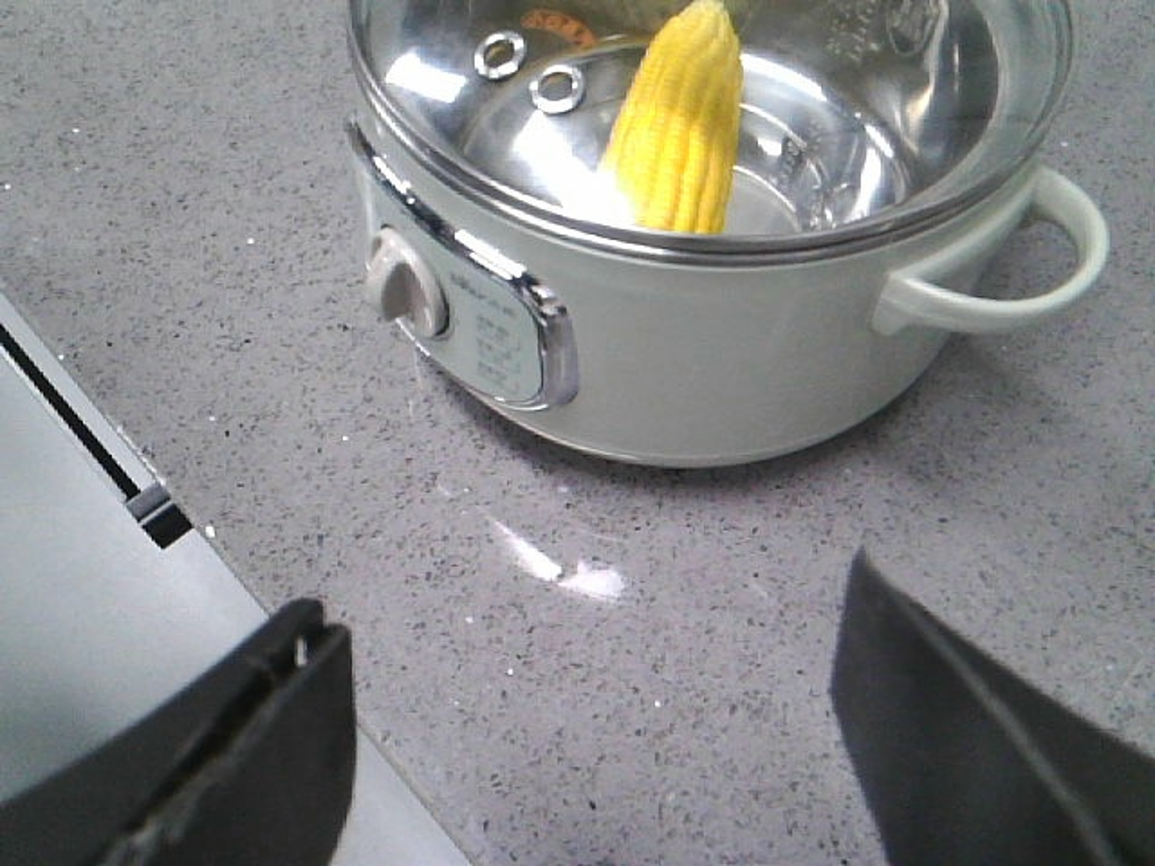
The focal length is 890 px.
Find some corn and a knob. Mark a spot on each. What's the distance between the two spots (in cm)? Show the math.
Corn: at (672, 152), depth ≈ 32.0 cm
Knob: at (403, 289), depth ≈ 29.7 cm
Offset across the image ≈ 10.6 cm
Depth offset = 32.0 - 29.7 = 2.3 cm
Straight-line distance = √(offset across the image² + depth offset²) = √(10.6² + 2.3²) = 10.8 cm
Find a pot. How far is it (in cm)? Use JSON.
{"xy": [636, 343], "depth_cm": 26.6}
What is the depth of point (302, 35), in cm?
50.5
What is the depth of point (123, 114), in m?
0.468
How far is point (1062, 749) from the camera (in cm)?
7.4
